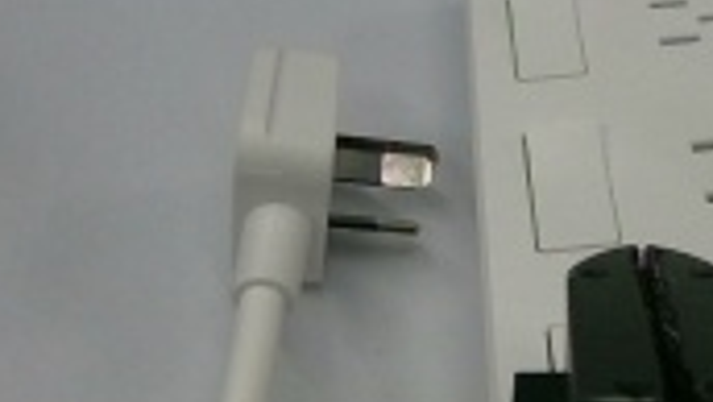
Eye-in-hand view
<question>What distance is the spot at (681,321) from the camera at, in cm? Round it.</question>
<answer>Approximately 8 centimetres.</answer>
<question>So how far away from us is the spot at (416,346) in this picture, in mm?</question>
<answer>Approximately 165 millimetres.</answer>
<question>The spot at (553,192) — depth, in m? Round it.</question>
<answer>Approximately 0.15 metres.</answer>
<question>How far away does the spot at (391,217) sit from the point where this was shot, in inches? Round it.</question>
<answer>Approximately 7 inches.</answer>
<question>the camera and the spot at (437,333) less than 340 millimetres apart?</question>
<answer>Yes.</answer>
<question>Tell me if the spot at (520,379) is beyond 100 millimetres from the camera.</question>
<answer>No.</answer>
